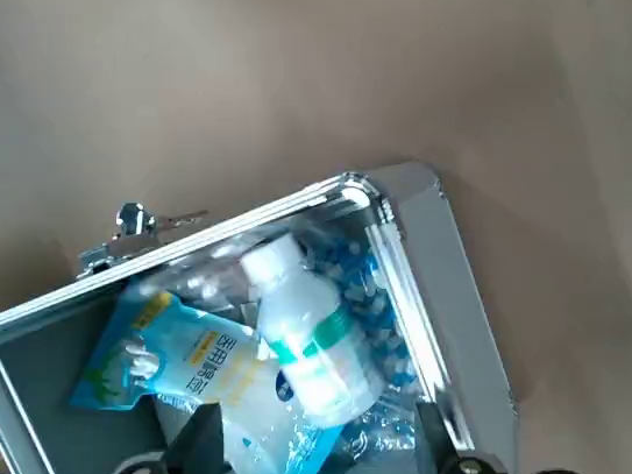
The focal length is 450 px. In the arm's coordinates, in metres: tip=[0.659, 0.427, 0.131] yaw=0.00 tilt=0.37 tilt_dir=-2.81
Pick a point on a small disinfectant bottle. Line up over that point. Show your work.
Small disinfectant bottle: pixel (310, 344)
Going straight down, the gripper lands at: (385, 329)
Gap right in the picture ≈ -0.029 m
Gap up in the picture ≈ 0.000 m
Picture right, in the arm's axes = (cos(yaw), sin(yaw)) = (cos(0.00), sin(0.00)) = (1.000, 0.000)
Picture up, in the arm's axes = (-sin(yaw), cos(yaw)) = (0.000, 1.000)
Move = gap right × picture right + gap up × picture up = -0.029 × (1.000, 0.000) + 0.000 × (0.000, 1.000) = (-0.029, 0.000) m
New position = tip + move = (0.659, 0.427) + (-0.029, 0.000) = (0.630, 0.427) m
Distance to move = √((-0.029)² + 0.000²) = 0.029 m
Lined up before the move (within 0.02 m)? 0.029 ≥ 0.02, so no
